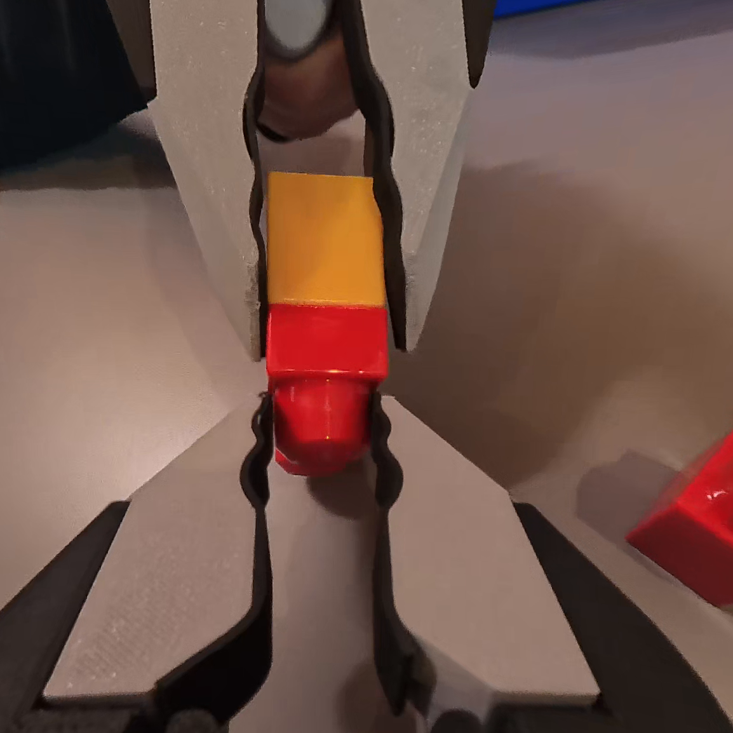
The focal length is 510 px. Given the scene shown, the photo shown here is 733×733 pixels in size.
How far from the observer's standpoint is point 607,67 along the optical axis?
291 mm

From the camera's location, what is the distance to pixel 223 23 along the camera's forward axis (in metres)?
0.129

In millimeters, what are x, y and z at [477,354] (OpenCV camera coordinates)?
(42, -3, 208)

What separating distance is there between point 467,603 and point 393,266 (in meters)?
0.090

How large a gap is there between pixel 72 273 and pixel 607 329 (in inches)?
9.67

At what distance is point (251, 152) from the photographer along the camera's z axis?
132mm

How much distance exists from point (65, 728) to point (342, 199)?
0.130 meters

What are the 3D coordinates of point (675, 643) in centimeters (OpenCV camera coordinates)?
(9.1, 8.3, 14.8)

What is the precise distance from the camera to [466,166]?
26.5 cm

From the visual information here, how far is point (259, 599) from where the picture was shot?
0.069 m

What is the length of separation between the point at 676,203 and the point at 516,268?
0.236ft

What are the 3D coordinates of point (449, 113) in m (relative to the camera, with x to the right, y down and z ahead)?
(0.019, -0.060, 0.139)

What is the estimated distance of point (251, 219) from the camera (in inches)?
5.11

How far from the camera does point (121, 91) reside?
0.267 meters

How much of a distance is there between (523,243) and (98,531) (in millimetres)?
206

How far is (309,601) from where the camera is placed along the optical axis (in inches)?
6.35

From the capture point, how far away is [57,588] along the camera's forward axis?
6.9 cm
